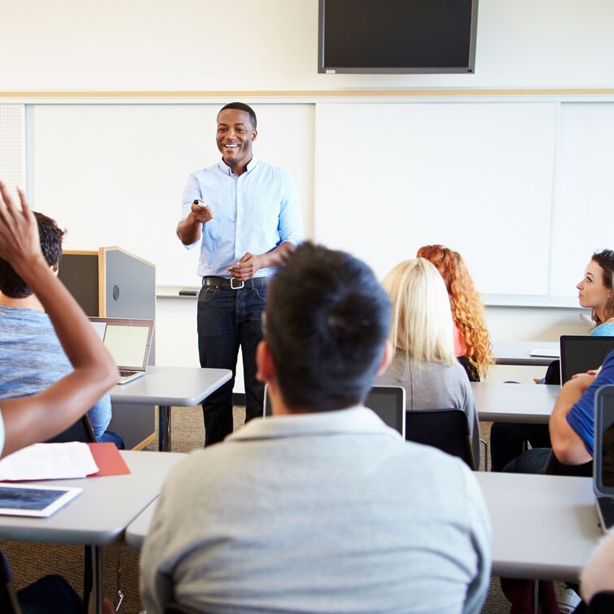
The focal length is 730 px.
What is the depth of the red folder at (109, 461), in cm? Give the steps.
Endpoints: (88, 443), (130, 472)
Actual span ≈ 12.3 cm
Apparent span = sqrt((130 - 88)^2 + (472 - 443)^2) = 51 px
Distance = focal length * actual span / apparent span = 730 * 12.3 / 51 = 176.1 cm
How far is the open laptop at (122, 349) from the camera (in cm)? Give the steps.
Endpoints: (121, 318), (121, 384)
Actual span ≈ 25.9 cm
Apparent span = 384 - 318 = 66 px
Distance = focal length * actual span / apparent span = 730 * 25.9 / 66 = 286.5 cm
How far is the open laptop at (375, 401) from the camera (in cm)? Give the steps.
Endpoints: (264, 392), (406, 412)
Actual span ≈ 34.2 cm
Apparent span = sqrt((406 - 264)^2 + (412 - 392)^2) = 143 px
Distance = focal length * actual span / apparent span = 730 * 34.2 / 143 = 174.6 cm
